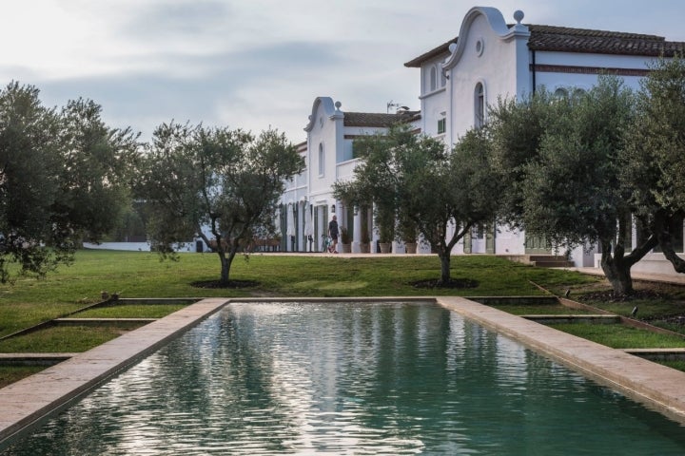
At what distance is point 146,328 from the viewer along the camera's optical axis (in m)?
15.3

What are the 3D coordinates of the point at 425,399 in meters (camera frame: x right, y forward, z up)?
(0.86, 9.45, -1.77)

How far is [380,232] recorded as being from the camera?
26.8m

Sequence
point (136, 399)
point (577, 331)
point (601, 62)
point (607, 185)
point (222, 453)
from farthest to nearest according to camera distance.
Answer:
point (601, 62)
point (607, 185)
point (577, 331)
point (136, 399)
point (222, 453)

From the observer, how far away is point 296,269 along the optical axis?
2911 cm

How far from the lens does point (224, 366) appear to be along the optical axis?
1175 cm

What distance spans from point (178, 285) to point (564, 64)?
15.0 m

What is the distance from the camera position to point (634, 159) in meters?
17.0

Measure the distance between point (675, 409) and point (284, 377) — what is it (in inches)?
173

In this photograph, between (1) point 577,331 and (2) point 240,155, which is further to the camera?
(2) point 240,155

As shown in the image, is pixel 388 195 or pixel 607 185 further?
pixel 388 195

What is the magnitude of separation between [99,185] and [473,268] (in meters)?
13.3

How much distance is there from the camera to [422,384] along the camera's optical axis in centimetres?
1034

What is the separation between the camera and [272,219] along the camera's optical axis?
86.0 feet

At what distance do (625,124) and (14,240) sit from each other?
11.8 meters

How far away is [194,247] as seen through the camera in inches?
2404

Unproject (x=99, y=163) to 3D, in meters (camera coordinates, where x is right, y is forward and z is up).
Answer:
(-5.09, 19.16, 1.34)

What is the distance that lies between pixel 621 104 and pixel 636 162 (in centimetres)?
261

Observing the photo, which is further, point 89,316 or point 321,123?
point 321,123

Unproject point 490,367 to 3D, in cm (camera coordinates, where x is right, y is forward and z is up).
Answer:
(187, 1154, -176)

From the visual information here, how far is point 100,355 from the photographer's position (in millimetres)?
11906

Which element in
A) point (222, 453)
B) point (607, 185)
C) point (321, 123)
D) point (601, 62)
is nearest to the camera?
point (222, 453)

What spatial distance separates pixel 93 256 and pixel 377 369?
3353 centimetres
